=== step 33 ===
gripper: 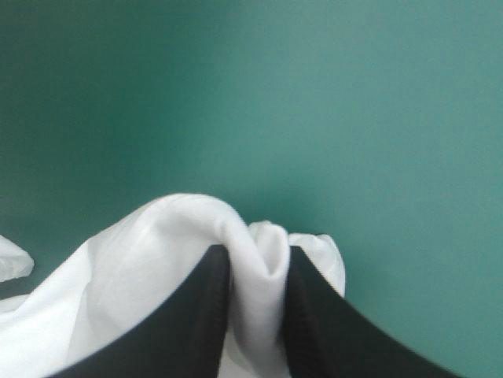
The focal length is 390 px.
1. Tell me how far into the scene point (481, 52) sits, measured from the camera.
Roughly 7.8 inches.
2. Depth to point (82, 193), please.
8.4 inches from the camera.
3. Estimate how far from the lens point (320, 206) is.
7.9 inches, roughly.
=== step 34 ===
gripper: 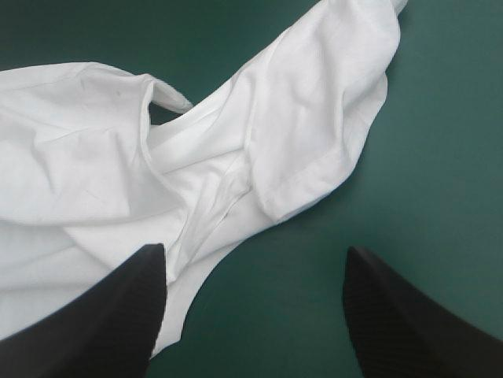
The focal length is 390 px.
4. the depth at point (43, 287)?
The depth is 13.0 inches.
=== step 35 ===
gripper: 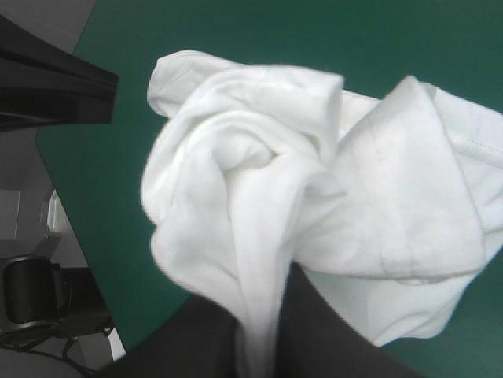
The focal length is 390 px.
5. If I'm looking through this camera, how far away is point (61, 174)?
Depth: 23.9 inches.
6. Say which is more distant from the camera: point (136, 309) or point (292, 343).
Point (136, 309) is the farther one.
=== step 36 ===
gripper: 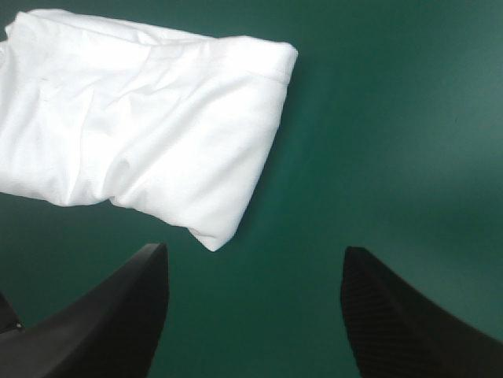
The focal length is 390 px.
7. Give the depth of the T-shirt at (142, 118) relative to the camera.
Roughly 10.7 inches from the viewpoint.
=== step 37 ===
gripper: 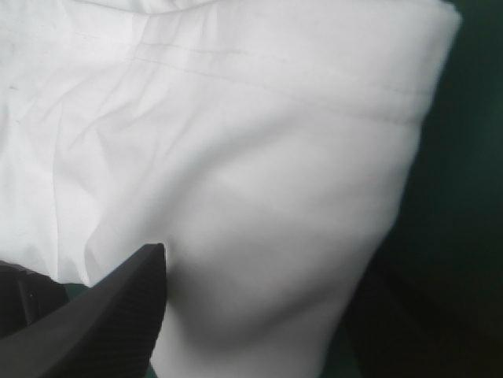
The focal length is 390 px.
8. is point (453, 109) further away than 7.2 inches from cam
No
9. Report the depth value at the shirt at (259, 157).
I'd estimate 4.0 inches.
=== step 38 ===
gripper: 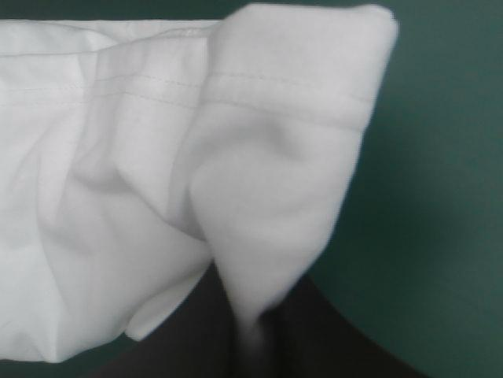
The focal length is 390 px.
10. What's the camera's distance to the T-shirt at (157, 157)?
Roughly 4.9 inches.
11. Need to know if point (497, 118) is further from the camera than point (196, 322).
Yes
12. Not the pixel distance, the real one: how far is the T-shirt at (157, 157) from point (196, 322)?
About 2.4 inches, straight-line.
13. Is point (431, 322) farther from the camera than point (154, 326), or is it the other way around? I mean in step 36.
Point (154, 326) is more distant.
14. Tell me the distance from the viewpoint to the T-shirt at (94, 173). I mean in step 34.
It's 13.4 inches away.
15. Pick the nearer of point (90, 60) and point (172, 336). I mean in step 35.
It's point (172, 336).
